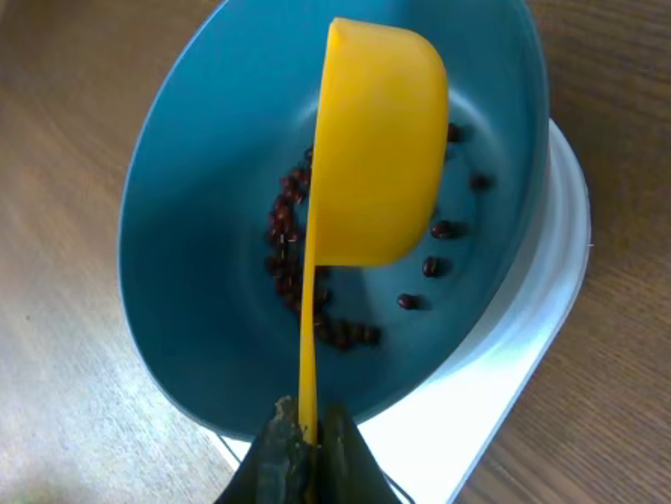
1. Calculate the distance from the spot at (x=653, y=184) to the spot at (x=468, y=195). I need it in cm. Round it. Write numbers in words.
seven centimetres
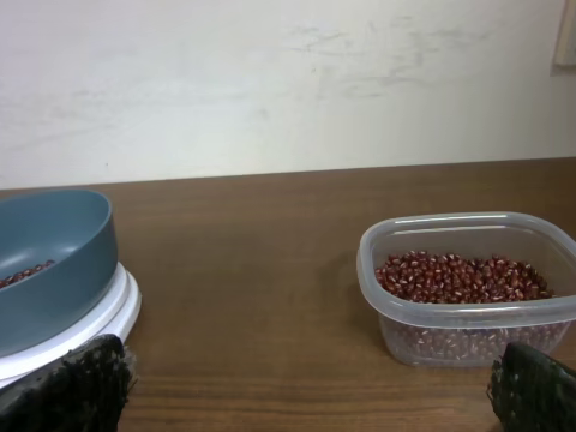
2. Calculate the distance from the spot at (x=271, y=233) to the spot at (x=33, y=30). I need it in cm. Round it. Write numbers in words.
forty-four centimetres
